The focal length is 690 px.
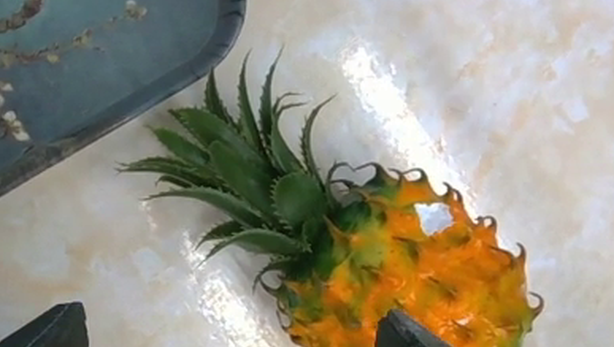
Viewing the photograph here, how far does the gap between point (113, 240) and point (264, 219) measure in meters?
0.09

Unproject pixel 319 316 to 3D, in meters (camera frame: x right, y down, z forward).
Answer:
(0.005, 0.060, 0.288)

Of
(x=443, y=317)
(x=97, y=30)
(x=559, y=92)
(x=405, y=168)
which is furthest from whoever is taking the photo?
(x=559, y=92)

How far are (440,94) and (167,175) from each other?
0.16 metres

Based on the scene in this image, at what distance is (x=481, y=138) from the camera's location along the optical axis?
391mm

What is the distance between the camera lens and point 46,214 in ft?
1.07

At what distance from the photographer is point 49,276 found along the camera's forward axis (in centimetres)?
32.5

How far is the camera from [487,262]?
0.963 ft

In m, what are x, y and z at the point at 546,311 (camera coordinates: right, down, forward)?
(0.135, 0.079, 0.403)

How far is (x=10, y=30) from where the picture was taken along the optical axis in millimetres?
317

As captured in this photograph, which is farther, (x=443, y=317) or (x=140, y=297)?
(x=140, y=297)

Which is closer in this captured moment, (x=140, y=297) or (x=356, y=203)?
(x=356, y=203)

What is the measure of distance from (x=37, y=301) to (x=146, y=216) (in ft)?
0.23

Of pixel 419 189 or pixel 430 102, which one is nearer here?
pixel 419 189

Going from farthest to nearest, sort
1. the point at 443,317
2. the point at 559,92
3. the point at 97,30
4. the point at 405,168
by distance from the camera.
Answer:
the point at 559,92 > the point at 405,168 > the point at 97,30 > the point at 443,317

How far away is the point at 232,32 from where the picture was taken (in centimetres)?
33.5

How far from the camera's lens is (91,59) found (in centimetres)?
32.8

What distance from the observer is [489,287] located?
0.29 meters

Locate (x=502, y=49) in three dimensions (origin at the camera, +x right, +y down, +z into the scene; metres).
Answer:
(0.104, -0.066, 0.394)

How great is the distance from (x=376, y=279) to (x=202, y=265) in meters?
0.11

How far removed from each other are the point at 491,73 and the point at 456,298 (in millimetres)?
160

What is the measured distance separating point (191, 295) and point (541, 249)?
20.0 cm

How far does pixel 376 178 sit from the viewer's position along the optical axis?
0.32 meters
